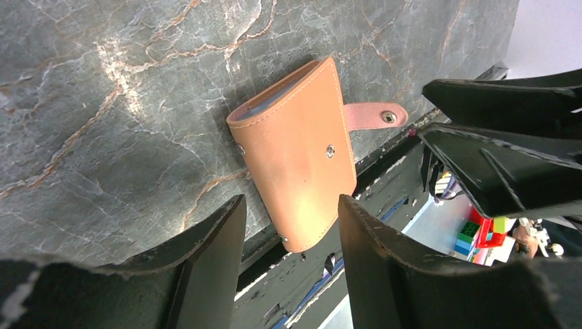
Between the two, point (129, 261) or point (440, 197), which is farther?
point (440, 197)

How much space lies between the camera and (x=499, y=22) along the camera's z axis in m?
0.46

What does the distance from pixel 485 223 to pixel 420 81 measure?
591 millimetres

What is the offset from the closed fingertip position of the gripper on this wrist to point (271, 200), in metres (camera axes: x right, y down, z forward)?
(-0.012, 0.001, 0.020)

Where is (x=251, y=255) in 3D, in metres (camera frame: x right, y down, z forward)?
(-0.033, 0.066, 0.218)

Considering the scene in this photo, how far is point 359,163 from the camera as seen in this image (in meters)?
0.27

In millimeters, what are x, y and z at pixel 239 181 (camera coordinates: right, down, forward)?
(-31, 9, 166)

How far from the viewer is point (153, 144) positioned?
0.12 m

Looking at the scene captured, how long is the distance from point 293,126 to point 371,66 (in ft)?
0.37

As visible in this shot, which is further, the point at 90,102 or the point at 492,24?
the point at 492,24

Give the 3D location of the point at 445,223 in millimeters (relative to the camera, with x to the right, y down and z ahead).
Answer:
(291, 113, 574)

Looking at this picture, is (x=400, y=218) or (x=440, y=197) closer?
(x=400, y=218)

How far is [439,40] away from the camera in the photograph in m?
0.31

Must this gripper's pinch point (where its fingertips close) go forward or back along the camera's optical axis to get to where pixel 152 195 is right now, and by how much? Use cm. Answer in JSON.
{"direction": "back", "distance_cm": 1.8}

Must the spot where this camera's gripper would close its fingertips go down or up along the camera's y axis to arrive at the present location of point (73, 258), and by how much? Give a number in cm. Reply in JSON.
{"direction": "down", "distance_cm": 1.8}

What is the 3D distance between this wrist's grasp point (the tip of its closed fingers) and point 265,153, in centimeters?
2.8

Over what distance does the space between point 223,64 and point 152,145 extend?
4.9 centimetres

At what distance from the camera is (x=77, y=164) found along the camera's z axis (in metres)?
0.11

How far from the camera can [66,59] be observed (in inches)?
3.79

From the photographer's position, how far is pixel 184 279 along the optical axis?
65mm

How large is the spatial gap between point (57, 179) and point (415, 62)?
287 mm

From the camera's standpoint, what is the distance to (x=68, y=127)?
0.334 ft

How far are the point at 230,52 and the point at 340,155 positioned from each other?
0.317 feet

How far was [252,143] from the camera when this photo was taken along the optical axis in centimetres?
14.5

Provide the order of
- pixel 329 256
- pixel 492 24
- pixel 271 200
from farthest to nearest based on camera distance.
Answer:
pixel 492 24
pixel 329 256
pixel 271 200

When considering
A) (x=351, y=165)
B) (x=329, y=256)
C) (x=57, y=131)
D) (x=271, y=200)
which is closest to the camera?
(x=57, y=131)

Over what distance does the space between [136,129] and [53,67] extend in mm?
32
